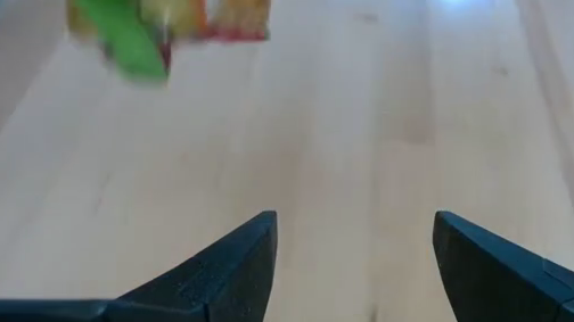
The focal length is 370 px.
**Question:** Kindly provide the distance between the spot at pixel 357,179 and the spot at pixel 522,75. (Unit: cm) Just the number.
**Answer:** 18.3

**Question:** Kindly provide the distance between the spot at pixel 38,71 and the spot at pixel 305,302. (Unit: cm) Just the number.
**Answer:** 24.0

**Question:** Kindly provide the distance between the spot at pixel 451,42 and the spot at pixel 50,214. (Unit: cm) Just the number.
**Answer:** 31.9

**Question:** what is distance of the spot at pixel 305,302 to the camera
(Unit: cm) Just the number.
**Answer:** 20.2

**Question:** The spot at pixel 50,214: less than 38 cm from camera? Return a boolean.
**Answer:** True

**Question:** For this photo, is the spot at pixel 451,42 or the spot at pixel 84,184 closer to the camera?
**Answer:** spot at pixel 84,184

